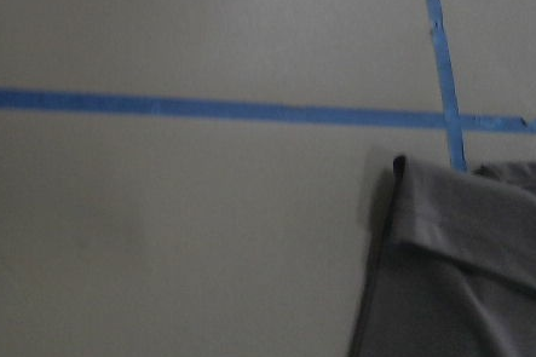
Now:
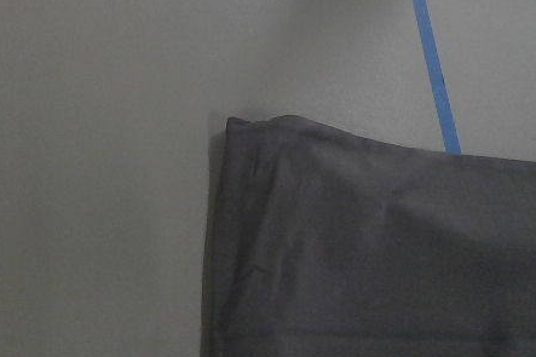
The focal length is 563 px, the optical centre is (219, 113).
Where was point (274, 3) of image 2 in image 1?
out of view
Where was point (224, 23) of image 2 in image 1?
out of view
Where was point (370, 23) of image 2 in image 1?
out of view
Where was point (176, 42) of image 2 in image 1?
out of view
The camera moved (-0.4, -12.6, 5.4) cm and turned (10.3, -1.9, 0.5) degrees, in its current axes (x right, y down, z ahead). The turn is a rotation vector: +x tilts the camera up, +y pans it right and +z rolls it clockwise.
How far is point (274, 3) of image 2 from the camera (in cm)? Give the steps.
In image 1: out of view, so can't triangulate
Estimated depth ≈ 35.7 cm
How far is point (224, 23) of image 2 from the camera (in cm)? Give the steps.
In image 1: out of view, so can't triangulate
Estimated depth ≈ 34.2 cm
